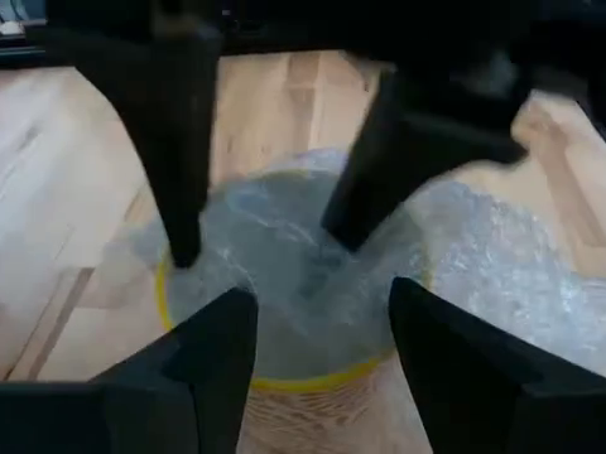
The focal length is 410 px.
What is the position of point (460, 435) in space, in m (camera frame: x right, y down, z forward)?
(0.028, 0.038, 0.074)

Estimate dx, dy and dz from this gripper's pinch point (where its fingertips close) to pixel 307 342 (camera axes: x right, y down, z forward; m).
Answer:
(-0.006, 0.014, 0.011)

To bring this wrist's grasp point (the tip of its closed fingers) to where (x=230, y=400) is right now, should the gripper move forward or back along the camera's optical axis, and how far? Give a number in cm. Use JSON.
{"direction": "back", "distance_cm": 3.4}

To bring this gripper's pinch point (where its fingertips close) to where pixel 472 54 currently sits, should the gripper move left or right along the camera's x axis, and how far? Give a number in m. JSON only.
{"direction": "right", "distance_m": 0.033}

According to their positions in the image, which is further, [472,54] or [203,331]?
[472,54]

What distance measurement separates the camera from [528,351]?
0.069 metres

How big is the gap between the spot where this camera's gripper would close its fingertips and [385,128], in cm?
5.0

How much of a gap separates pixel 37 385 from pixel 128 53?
91mm

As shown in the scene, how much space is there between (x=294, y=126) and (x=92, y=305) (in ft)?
0.684

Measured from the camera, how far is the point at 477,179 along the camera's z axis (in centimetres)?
28.7

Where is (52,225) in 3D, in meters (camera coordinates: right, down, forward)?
(-0.181, -0.001, 0.289)

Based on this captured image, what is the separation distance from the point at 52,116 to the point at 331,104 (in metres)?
0.274

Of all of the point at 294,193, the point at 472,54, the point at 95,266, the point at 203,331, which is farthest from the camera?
the point at 95,266

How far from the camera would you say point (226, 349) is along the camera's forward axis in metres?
0.070

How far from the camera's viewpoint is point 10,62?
479 mm

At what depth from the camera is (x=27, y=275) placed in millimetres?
258

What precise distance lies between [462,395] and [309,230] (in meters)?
0.078

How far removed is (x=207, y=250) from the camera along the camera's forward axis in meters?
0.138

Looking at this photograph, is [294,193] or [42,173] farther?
[42,173]

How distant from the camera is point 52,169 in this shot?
1.098 feet

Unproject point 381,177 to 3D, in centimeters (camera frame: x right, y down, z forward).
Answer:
(2.3, -1.5, 12.3)

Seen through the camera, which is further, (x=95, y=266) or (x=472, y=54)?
(x=95, y=266)

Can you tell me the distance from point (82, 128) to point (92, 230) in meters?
0.147

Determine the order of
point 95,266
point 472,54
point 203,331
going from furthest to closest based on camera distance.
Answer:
point 95,266
point 472,54
point 203,331

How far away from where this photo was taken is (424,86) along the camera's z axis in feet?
0.339

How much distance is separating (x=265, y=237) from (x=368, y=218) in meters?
0.035

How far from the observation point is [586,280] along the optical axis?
0.737 feet
